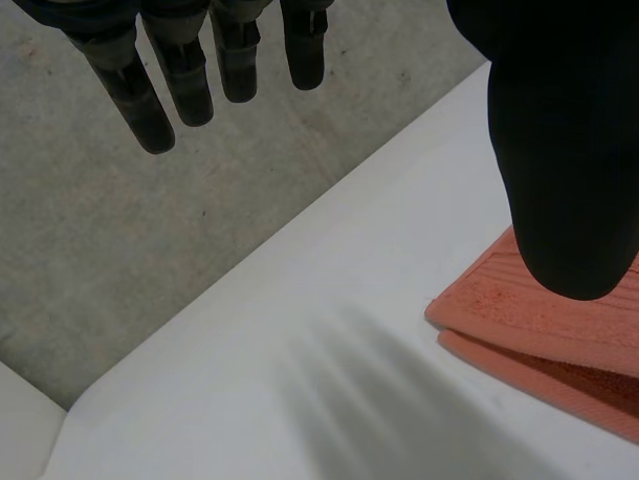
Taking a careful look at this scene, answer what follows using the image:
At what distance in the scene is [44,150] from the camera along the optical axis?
56.3 cm

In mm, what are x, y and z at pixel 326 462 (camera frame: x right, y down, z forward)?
(4, 137, 249)

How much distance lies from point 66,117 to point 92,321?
30.0 cm

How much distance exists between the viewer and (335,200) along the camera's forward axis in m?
0.64

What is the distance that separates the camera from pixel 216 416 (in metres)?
0.36

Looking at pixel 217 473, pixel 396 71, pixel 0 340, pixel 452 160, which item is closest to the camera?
pixel 217 473

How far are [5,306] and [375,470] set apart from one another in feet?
1.96

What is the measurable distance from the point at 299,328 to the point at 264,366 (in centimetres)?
4.7

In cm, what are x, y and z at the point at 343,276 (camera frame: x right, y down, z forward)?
(2.4, 3.7, 42.4)

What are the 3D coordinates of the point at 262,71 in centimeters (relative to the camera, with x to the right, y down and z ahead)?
(-8.9, -26.4, 64.5)

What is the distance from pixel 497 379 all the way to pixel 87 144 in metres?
0.59

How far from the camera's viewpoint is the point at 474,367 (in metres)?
0.24

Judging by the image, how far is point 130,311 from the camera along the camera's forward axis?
25.24 inches

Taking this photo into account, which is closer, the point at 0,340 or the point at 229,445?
the point at 229,445

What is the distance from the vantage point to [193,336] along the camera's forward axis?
537 mm

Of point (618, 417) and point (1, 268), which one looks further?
point (1, 268)

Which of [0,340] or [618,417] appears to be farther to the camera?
[0,340]

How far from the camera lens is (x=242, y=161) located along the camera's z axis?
2.166 feet

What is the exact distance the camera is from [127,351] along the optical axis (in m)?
0.65

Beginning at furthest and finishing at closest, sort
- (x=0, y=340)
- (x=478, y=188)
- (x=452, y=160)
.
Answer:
(x=0, y=340)
(x=452, y=160)
(x=478, y=188)

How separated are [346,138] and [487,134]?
27.4 centimetres

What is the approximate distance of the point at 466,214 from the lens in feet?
1.25

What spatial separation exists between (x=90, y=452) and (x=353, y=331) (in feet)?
1.11
